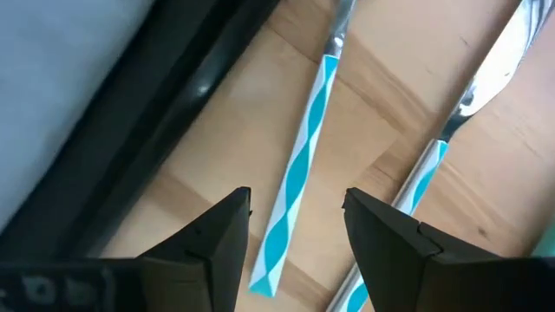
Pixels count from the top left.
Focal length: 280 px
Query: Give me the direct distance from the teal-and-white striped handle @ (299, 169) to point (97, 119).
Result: 9.6cm
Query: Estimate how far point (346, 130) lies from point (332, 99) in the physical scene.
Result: 1.6cm
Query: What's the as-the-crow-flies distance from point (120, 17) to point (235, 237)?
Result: 10.2cm
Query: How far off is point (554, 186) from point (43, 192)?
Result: 24.8cm
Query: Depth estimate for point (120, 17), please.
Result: 11.6cm
